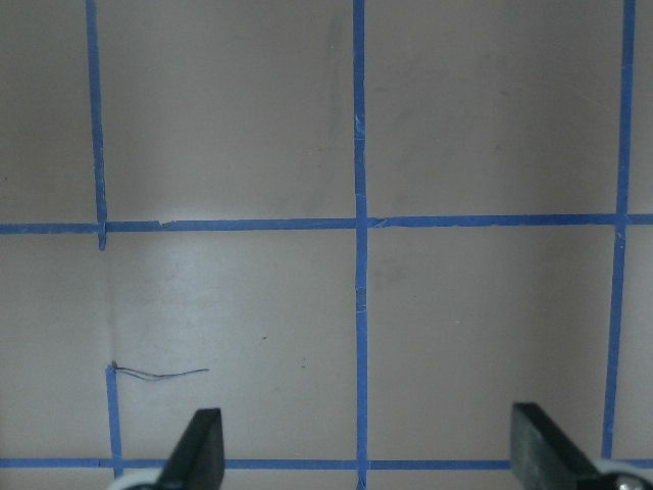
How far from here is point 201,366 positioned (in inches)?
18.25

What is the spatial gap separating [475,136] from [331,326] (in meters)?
0.221

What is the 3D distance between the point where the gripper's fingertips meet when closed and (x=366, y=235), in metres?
0.292

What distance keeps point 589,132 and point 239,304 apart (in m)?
0.358

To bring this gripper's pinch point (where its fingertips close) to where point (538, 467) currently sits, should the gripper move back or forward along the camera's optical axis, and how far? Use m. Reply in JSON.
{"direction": "back", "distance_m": 0.034}

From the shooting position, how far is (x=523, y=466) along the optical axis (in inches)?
5.32

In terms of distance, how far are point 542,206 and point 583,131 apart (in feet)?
0.248

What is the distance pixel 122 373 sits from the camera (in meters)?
0.466

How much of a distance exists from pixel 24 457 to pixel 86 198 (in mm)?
276

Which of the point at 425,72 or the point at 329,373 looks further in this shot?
the point at 329,373

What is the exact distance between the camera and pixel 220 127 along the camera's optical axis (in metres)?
0.436

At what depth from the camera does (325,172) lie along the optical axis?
0.438 meters

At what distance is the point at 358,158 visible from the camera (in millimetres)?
436

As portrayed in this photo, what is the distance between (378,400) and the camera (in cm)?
46.2

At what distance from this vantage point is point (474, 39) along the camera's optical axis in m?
0.420

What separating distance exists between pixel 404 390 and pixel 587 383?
174mm

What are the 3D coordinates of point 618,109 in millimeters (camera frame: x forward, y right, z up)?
(423, 260, 121)

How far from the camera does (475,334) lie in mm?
451

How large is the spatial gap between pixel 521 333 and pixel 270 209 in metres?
0.264

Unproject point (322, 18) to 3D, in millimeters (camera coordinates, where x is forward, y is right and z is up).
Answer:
(422, -5, 201)

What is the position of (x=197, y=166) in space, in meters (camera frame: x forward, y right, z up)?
(0.441, -0.122, 0.073)

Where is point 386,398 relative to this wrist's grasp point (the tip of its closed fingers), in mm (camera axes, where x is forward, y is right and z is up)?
(301, 44, -92)

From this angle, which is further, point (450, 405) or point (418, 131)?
point (450, 405)

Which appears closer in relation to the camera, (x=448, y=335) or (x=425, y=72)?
(x=425, y=72)

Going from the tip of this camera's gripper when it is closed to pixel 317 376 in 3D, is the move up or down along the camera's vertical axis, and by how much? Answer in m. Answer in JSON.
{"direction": "down", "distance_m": 0.070}
